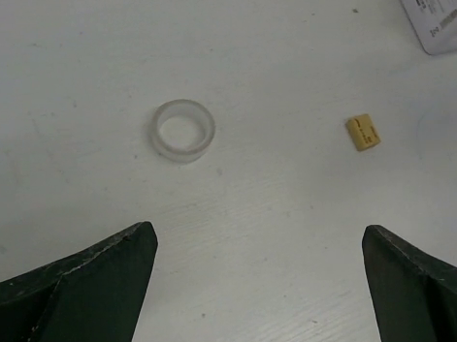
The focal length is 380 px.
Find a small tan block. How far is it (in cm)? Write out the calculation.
Pixel: (360, 133)
Edges: (355, 116), (369, 147)
Span in pixels = sqrt((369 - 355)^2 + (147 - 116)^2) = 34 px
True span ≈ 3.4 cm
Distance = focal length * true span / span in pixels = 380 * 3.4 / 34 = 38.0 cm
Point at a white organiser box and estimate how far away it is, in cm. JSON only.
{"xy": [449, 18], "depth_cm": 40.2}
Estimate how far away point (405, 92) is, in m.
0.421
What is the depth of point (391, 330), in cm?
11.5
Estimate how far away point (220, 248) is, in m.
0.312
